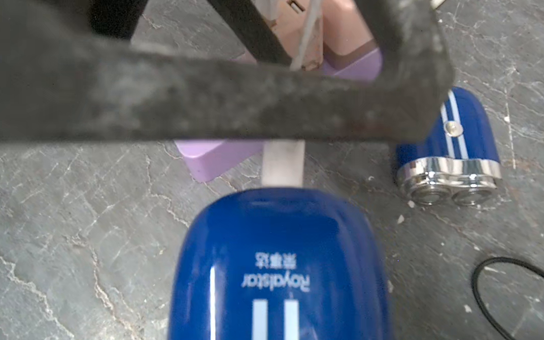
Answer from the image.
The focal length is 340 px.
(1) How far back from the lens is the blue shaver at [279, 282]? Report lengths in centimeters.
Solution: 7.1 cm.
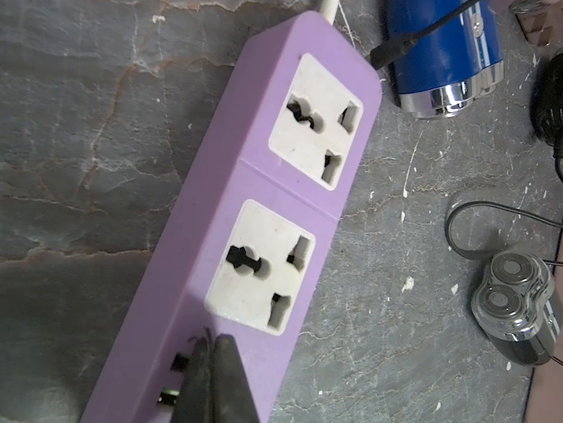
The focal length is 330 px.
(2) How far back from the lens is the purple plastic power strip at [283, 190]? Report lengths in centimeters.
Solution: 10.9 cm.
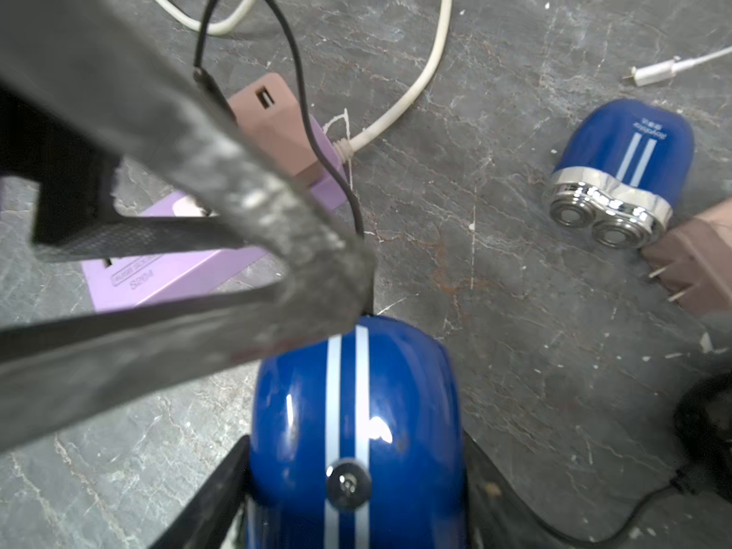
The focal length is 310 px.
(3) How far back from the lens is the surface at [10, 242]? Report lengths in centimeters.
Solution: 21.8 cm.
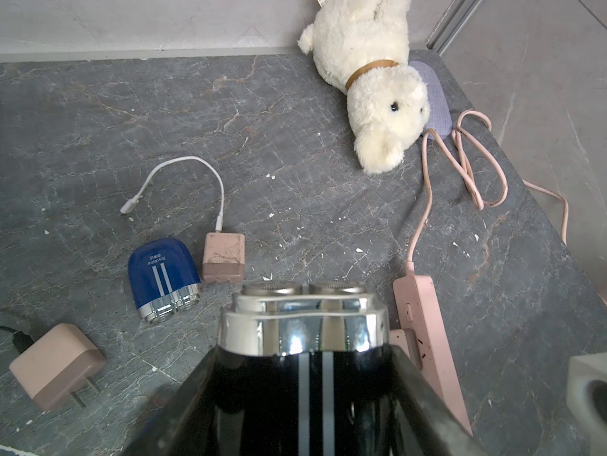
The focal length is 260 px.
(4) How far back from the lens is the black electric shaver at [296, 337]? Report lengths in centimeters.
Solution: 6.5 cm.
